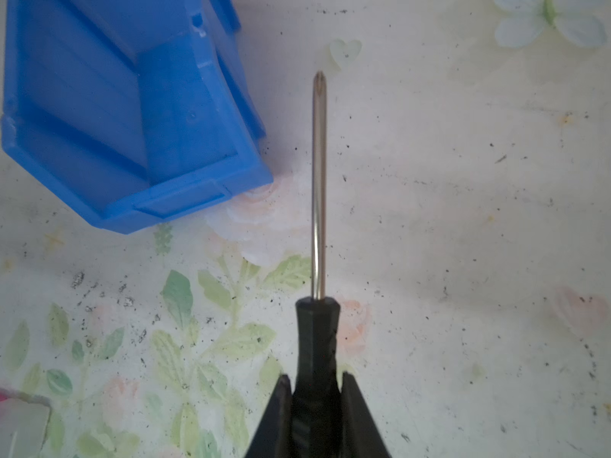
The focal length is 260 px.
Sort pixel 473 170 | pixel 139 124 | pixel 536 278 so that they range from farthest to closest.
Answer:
pixel 139 124 → pixel 473 170 → pixel 536 278

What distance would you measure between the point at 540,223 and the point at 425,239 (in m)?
0.088

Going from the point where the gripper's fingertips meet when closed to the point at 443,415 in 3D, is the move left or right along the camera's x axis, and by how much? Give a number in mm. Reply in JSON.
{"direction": "right", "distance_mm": 101}

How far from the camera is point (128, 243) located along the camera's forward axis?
27.9 centimetres

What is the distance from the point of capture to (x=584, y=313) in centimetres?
17.8

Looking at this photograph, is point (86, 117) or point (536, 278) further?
point (86, 117)

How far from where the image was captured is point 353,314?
8.43 inches

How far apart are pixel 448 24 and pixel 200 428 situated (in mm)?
420

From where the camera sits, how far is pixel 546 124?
0.695 feet

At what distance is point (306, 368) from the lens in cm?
8.2

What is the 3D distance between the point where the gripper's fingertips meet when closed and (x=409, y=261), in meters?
0.151

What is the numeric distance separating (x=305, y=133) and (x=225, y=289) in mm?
162

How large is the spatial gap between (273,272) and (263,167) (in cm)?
8.9

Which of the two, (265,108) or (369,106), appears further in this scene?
(265,108)

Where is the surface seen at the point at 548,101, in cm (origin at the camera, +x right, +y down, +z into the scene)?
(20.9, -10.2, 21.6)

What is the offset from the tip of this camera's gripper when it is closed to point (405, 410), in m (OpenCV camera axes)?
(0.075, 0.077, 0.099)

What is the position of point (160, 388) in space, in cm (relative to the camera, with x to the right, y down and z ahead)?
(-13.3, 13.8, 23.8)

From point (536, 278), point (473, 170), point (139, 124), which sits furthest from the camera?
point (139, 124)

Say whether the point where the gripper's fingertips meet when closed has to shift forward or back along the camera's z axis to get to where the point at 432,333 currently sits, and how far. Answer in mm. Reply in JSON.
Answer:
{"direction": "forward", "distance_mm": 106}

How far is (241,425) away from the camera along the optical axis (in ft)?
0.706

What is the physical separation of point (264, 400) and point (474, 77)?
1.077 ft

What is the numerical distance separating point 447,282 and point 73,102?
0.339 metres

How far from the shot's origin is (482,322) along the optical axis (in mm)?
192

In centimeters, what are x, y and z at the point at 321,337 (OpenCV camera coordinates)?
(0.5, 3.3, 8.3)

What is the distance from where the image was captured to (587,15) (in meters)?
0.224

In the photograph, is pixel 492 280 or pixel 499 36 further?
pixel 499 36

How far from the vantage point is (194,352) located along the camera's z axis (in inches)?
9.37
